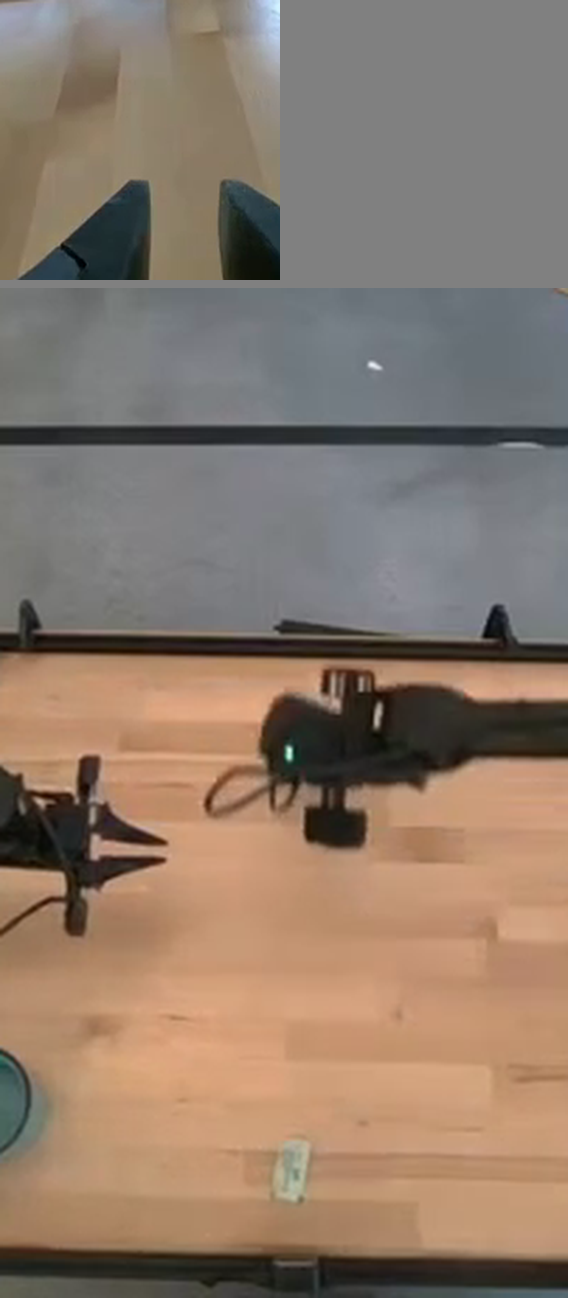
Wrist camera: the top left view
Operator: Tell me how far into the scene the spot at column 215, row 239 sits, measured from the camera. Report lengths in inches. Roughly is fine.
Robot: 11
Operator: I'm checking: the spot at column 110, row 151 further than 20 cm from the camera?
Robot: yep
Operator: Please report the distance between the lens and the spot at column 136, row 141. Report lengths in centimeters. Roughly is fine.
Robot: 37
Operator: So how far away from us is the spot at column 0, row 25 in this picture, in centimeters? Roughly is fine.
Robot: 57
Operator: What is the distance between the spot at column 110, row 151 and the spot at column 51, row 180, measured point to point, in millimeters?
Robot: 46
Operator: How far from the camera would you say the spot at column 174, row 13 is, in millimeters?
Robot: 542
